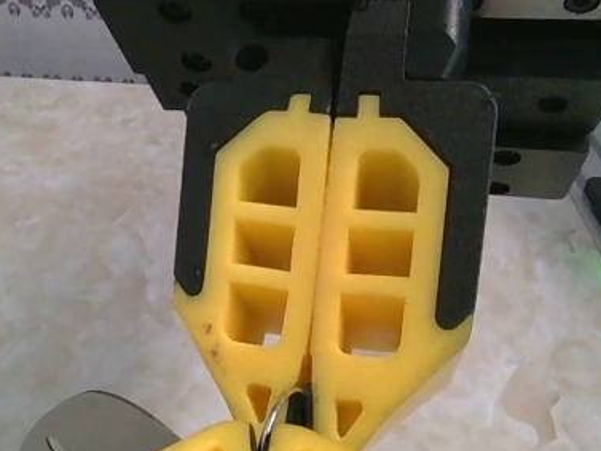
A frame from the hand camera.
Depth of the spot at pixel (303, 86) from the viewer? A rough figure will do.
about 11 cm
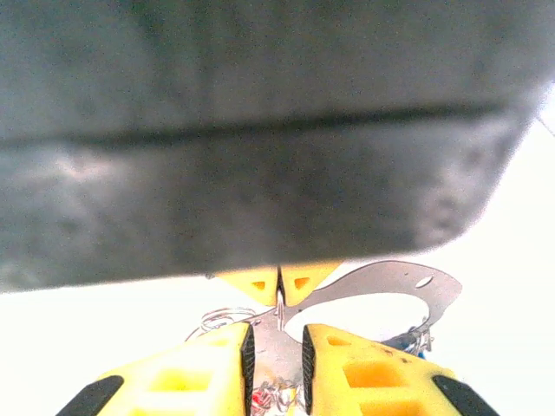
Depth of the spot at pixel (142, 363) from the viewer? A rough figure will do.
about 7 cm
